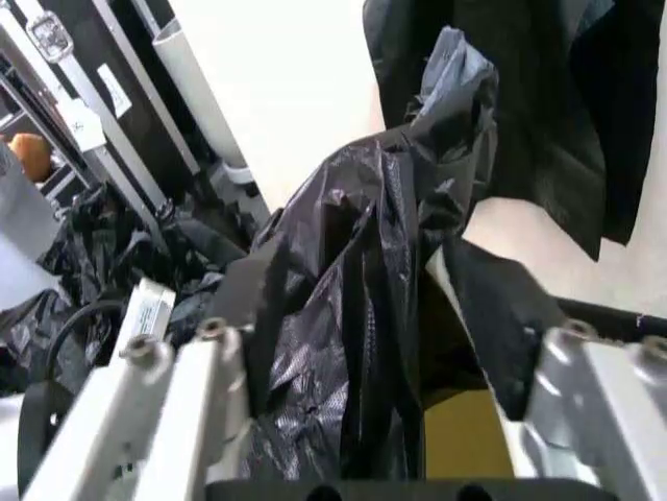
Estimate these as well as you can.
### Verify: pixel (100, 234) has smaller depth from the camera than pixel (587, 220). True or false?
false

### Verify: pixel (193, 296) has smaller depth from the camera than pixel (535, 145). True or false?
false

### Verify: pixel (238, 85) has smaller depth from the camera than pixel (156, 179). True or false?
true

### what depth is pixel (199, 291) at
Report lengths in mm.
1012

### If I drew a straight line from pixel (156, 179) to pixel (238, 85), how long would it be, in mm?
556

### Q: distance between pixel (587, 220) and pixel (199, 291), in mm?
935

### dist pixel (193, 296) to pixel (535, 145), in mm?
910

